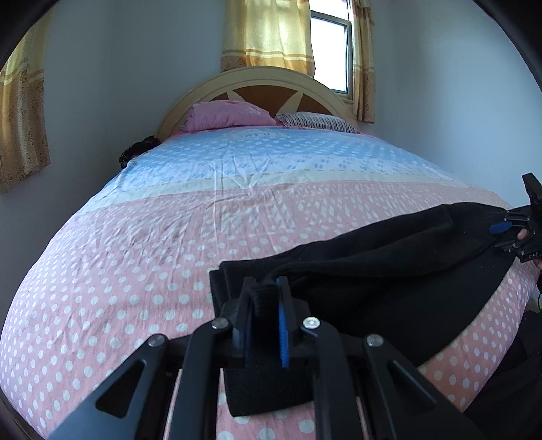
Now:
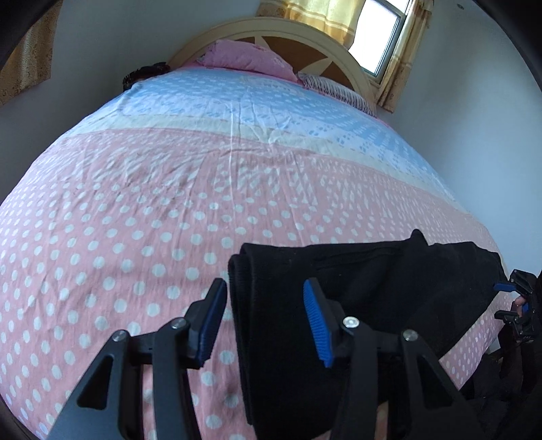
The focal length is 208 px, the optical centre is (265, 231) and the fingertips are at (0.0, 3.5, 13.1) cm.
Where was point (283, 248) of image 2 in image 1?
[253, 260]
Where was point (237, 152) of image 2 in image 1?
[220, 202]
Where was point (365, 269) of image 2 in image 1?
[336, 262]
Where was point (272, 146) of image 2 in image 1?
[251, 189]
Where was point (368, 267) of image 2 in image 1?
[339, 259]
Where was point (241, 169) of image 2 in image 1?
[224, 215]
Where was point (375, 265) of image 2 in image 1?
[347, 257]
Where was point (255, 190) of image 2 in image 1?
[236, 228]
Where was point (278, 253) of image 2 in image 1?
[248, 264]
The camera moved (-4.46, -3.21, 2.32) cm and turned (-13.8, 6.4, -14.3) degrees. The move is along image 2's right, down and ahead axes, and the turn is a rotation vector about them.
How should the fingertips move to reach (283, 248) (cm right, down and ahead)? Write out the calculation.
Match in image 1: (253, 260)
Lens distortion: small
With the camera's turn undone = (253, 260) rotated by (13.8, -6.4, 14.3) degrees = (229, 203)
Disparity in x = 229 - 283 = -54 px
Pixels from centre = 229 - 265 = -36 px
Depth = (focal length * move right - pixels from centre * move ahead) / disparity = (208 * (-4.46) - (-36) * 2.32) / (-54) = (-927.68 - (-83.52)) / (-54) = -844.16 / (-54) = 15.6 cm
Right of the camera = (x - centre x) * depth / focal length = (283 - 265) * 15.6 / 208 = 1.4 cm
Down from the camera = (y - centre y) * depth / focal length = (248 - 231) * 15.6 / 208 = 1.3 cm
Offset = (right, down, depth) - fingertips = (1.4, 1.3, 15.6) - (0.0, 3.5, 13.1) = (1.4, -2.2, 2.5) cm
Between the fingers? no
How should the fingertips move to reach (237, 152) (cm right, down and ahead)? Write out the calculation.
Match in image 1: (220, 202)
Lens distortion: small
With the camera's turn undone = (220, 202) rotated by (13.8, -6.4, 14.3) degrees = (207, 132)
Disparity in x = 207 - 237 = -30 px
Pixels from centre = 207 - 265 = -58 px
Depth = (focal length * move right - pixels from centre * move ahead) / disparity = (208 * (-4.46) - (-58) * 2.32) / (-30) = (-927.68 - (-134.56)) / (-30) = -793.12 / (-30) = 26.4 cm
Right of the camera: about -3.7 cm
Down from the camera: about -10.7 cm
Offset = (right, down, depth) - fingertips = (-3.7, -10.7, 26.4) - (0.0, 3.5, 13.1) = (-3.7, -14.2, 13.3) cm
Between the fingers? no
